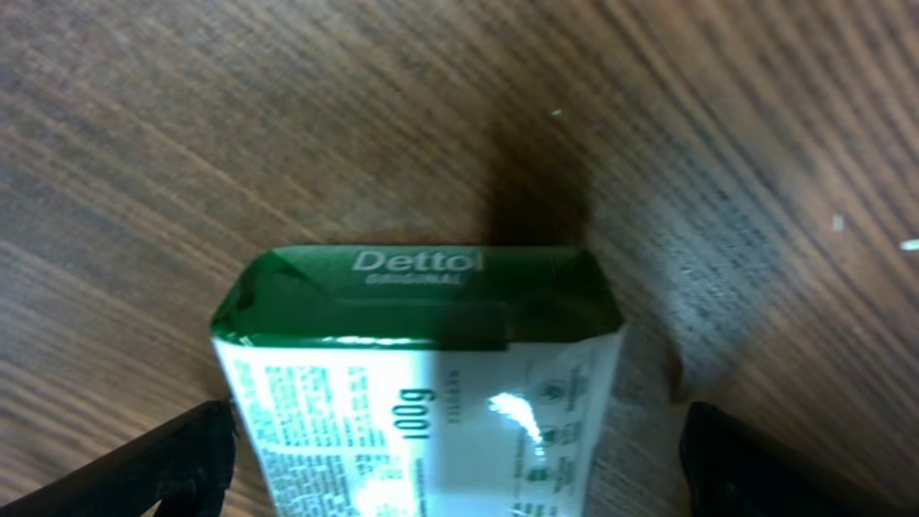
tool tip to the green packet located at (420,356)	1.6 in
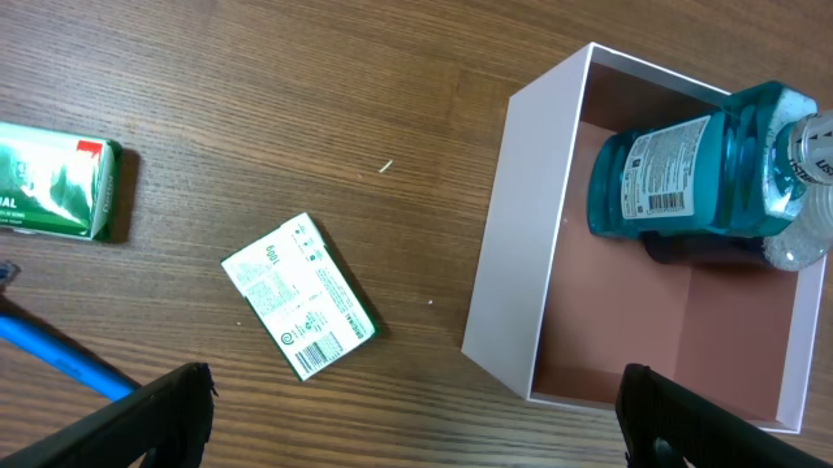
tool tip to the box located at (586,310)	10.4 in
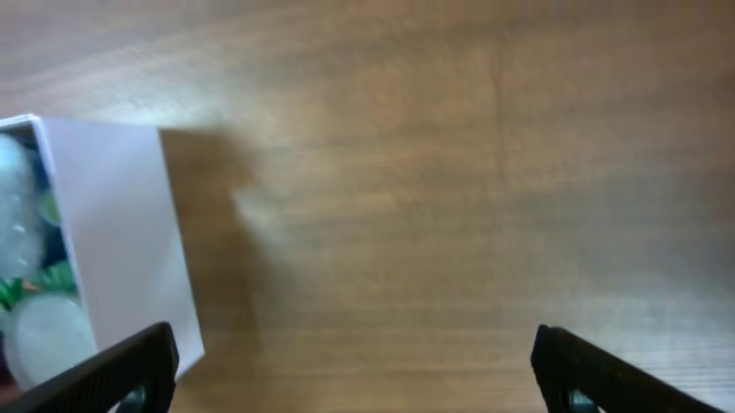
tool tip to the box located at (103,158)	8.9 in
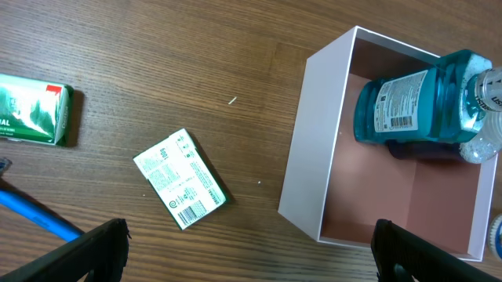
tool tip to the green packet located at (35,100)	9.2 in
